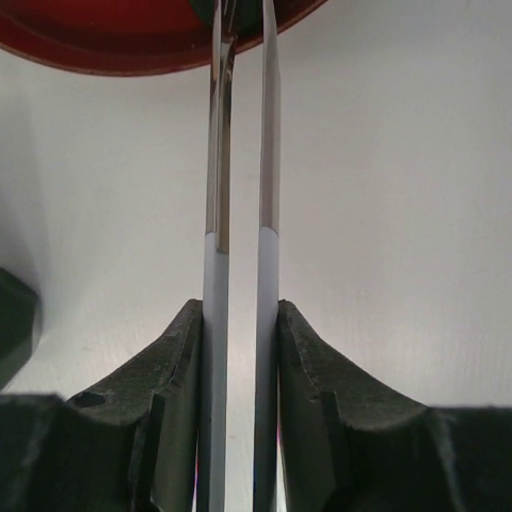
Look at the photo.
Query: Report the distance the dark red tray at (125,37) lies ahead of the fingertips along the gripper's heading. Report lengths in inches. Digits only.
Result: 5.9
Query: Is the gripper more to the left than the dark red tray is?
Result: No.
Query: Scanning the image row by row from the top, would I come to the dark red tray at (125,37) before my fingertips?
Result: Yes.
